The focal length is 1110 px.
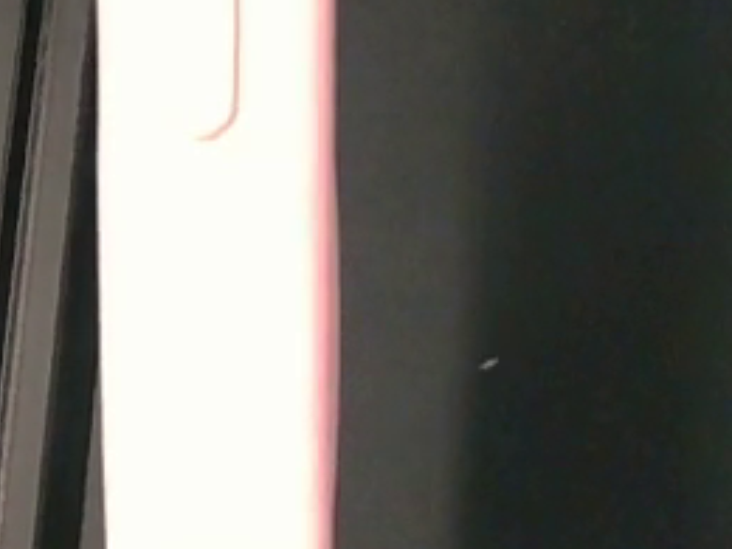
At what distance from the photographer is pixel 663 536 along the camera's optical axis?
275 mm

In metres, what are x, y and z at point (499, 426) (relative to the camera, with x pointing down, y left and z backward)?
(0.038, -0.032, -0.277)

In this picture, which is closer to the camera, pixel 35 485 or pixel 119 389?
pixel 119 389

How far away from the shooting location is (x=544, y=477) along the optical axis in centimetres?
27.5

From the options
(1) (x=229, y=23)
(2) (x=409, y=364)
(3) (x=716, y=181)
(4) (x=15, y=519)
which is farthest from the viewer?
(3) (x=716, y=181)

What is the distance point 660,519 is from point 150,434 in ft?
0.757

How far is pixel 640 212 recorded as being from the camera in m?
0.295

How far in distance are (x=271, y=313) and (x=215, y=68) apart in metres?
0.015

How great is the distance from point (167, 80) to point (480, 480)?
21.9cm

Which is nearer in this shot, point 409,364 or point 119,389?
point 119,389

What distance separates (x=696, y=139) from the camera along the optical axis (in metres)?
0.302

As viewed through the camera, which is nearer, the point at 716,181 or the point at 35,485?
the point at 35,485

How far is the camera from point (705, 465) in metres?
0.280

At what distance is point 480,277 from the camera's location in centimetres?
28.6

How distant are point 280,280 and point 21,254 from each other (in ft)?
0.747

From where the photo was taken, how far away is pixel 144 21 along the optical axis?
0.217 feet

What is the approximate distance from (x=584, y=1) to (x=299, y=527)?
0.263 m

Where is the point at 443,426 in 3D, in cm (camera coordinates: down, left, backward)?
(3.8, -1.9, -27.5)

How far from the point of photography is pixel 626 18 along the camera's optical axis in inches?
12.16

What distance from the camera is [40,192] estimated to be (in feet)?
0.916

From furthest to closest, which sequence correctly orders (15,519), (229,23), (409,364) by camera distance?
1. (409,364)
2. (15,519)
3. (229,23)

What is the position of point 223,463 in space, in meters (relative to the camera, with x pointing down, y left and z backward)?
(0.012, 0.009, -0.067)
